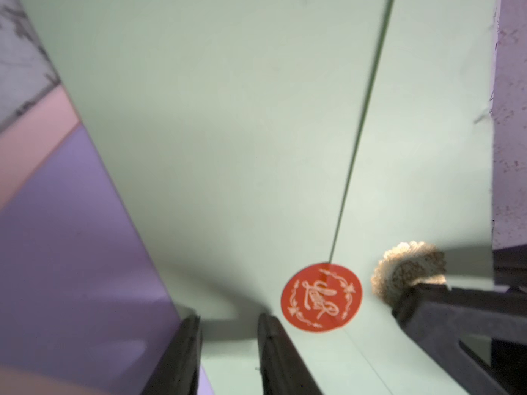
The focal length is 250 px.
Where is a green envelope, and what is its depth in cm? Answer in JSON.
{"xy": [214, 61], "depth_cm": 6.6}
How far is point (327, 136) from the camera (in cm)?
7.5
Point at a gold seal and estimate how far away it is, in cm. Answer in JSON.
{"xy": [411, 263], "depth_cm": 9.3}
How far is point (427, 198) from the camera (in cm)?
8.5
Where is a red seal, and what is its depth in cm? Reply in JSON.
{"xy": [323, 291], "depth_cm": 9.2}
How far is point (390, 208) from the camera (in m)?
0.09
